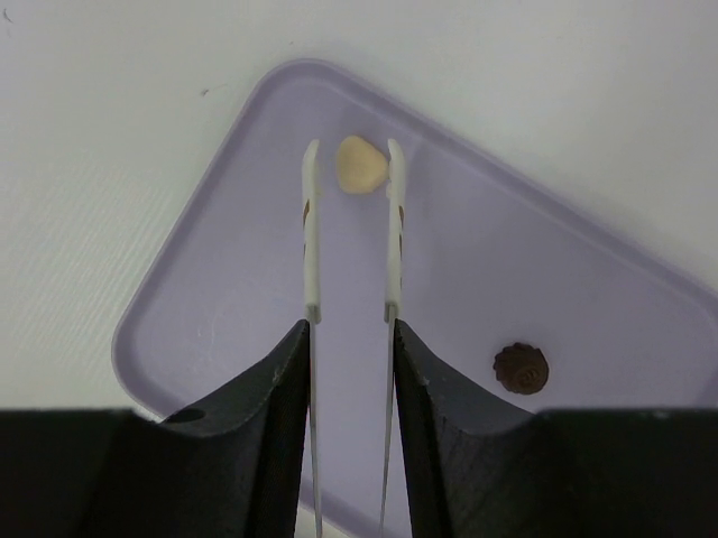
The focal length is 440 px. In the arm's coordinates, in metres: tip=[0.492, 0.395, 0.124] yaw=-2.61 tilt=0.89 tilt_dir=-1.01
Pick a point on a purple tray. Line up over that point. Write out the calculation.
Purple tray: pixel (507, 266)
Where the gripper would land: (359, 310)
Offset right in the picture ≈ 0.086 m
Offset up in the picture ≈ 0.025 m
Picture right, in the arm's axes = (cos(yaw), sin(yaw)) = (cos(-2.61), sin(-2.61)) = (-0.862, -0.507)
Picture up, in the arm's axes = (-sin(yaw), cos(yaw)) = (0.507, -0.862)
Move = offset right × picture right + offset up × picture up = 0.086 × (-0.862, -0.507) + 0.025 × (0.507, -0.862) = (-0.061, -0.065) m
New position = tip + move = (0.492, 0.395) + (-0.061, -0.065) = (0.431, 0.330) m
Length of the move = √((-0.061)² + (-0.065)²) = 0.089 m
Lined up to begin with (within 0.02 m)? 0.089 ≥ 0.02, so no
